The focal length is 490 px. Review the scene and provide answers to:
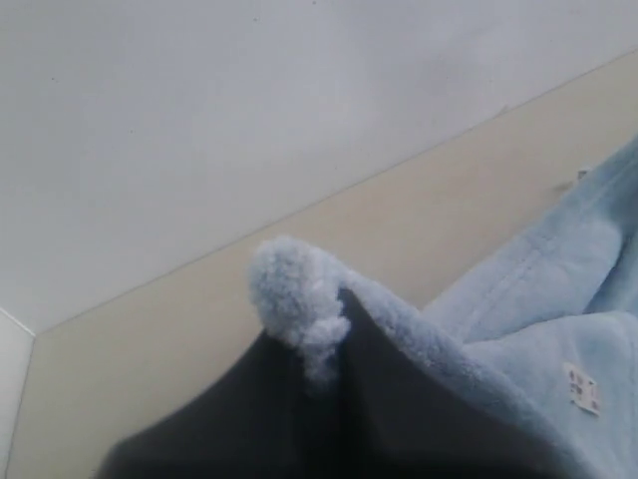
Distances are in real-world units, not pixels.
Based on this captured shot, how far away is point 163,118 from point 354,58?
0.849 feet

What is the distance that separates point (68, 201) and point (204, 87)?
244 mm

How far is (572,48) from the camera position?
72.5 cm

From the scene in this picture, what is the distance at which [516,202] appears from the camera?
2.050 feet

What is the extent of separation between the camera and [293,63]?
24.79 inches

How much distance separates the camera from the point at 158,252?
0.755 metres

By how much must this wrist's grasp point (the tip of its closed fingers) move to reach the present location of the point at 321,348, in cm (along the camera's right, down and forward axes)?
(-0.1, -0.7, -2.6)

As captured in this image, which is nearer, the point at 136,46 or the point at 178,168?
the point at 136,46

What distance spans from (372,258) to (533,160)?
0.256 metres

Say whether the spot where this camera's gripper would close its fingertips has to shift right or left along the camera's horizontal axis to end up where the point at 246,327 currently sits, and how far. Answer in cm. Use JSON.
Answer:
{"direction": "left", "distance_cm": 9.3}

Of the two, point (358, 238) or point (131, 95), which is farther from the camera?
point (358, 238)

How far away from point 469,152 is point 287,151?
267 mm

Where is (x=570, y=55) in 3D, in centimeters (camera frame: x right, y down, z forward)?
(37.4, -23.8, 73.2)

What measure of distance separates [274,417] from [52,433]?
70.7 centimetres

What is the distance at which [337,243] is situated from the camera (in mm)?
688

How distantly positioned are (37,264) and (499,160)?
67.6cm

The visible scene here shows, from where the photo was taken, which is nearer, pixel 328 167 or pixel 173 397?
pixel 173 397

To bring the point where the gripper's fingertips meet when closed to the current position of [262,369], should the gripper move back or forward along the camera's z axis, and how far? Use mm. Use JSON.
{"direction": "back", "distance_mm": 41}

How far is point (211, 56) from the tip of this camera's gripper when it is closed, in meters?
0.546

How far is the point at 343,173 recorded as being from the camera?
0.755 metres

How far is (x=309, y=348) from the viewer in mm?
92

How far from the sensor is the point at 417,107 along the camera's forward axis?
718 millimetres

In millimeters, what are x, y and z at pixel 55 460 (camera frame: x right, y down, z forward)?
(-319, 297, 604)

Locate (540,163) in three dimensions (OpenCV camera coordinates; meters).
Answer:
(0.298, -0.072, 0.657)

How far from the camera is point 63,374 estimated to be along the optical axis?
2.304 ft
